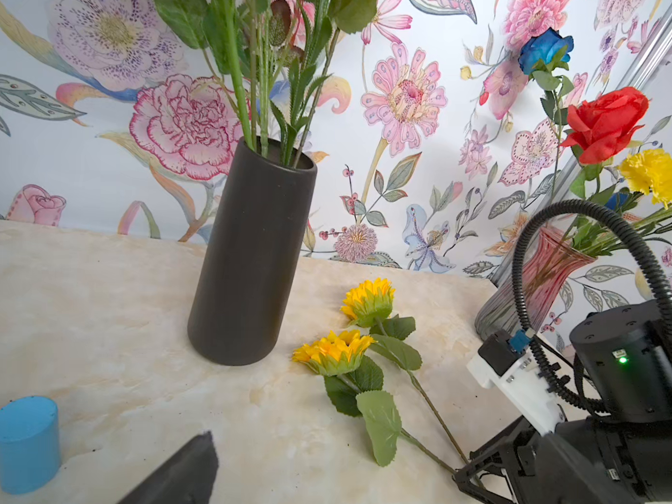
Input: If the arm picks up objects in order from the left of the image to the right, which does it grab first, the small blue cylinder located at <25, 423> or the black vase?
1: the small blue cylinder
2: the black vase
Output: 1
Input: The arm sets a ruler down so it separates the small blue cylinder located at <25, 423> from the black vase. Which side of the ruler is the small blue cylinder located at <25, 423> on in the image, right or left?
1: left
2: right
Output: 1
